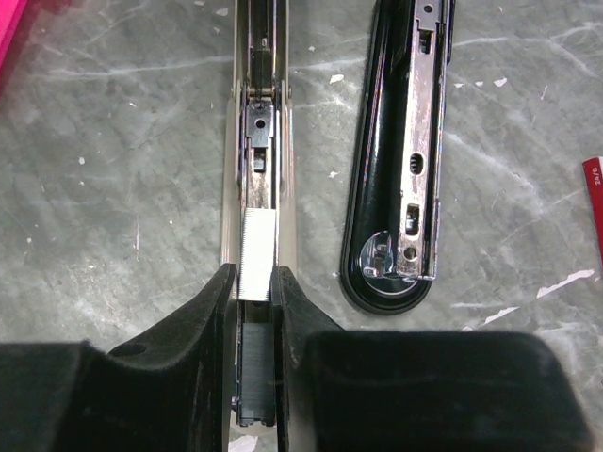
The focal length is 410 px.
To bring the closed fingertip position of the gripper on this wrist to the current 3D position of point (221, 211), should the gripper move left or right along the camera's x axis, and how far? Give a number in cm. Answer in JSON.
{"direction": "left", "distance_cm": 2.0}

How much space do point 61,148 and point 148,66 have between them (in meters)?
0.058

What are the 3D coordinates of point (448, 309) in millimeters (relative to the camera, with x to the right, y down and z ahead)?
(67, 39, 195)

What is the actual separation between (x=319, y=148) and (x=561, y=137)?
0.120m

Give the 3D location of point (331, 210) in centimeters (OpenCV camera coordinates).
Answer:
(1.4, -0.7, 19.6)

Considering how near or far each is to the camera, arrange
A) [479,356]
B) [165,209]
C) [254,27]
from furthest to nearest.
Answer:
[165,209]
[254,27]
[479,356]

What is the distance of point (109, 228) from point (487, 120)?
19.1 cm

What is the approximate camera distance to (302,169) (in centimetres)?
19.7

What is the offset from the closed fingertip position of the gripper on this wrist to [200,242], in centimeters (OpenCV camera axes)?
(-3.1, -1.0, 4.0)

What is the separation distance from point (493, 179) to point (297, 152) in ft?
0.314

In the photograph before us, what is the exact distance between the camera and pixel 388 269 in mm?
171

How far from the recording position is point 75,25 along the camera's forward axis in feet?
0.646

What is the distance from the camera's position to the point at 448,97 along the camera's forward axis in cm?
20.7

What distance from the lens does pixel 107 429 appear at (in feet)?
0.128

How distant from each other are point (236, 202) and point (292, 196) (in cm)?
2.8

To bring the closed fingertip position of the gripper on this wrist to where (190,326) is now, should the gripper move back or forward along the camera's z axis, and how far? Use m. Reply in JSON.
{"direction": "back", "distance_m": 0.061}

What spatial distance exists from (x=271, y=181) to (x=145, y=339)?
0.094 metres

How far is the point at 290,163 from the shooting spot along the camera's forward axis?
18.8cm

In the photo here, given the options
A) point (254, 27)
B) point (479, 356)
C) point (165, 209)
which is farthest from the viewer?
point (165, 209)

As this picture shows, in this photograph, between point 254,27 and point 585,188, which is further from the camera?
point 585,188

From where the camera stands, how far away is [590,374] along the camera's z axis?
0.196 metres

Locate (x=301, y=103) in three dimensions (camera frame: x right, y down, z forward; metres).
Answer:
(0.000, -0.060, 0.201)

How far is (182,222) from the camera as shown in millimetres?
189

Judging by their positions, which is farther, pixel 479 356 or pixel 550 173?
pixel 550 173

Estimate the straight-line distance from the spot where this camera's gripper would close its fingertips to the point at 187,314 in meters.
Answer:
0.054

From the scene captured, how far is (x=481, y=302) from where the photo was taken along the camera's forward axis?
0.196 meters

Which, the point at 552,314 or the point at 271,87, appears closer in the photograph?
the point at 271,87
